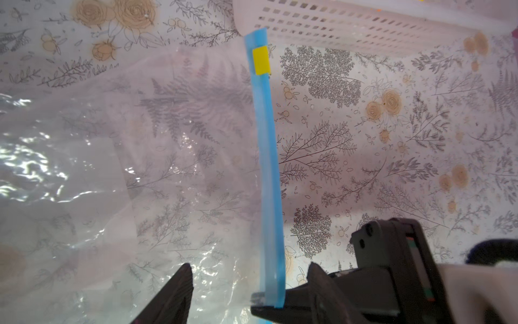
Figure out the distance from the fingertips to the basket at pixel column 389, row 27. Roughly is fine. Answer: 0.28 metres from the fingertips.
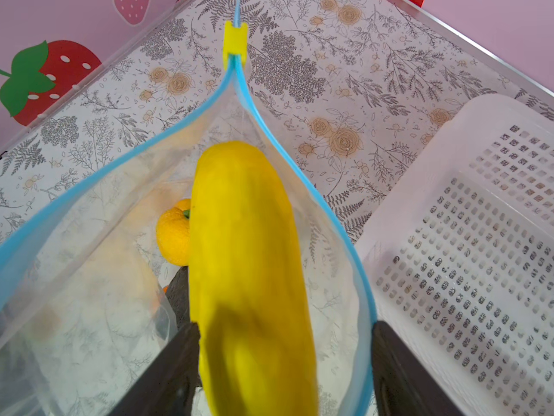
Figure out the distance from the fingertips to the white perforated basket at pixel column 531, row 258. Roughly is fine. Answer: 0.40 metres from the fingertips.
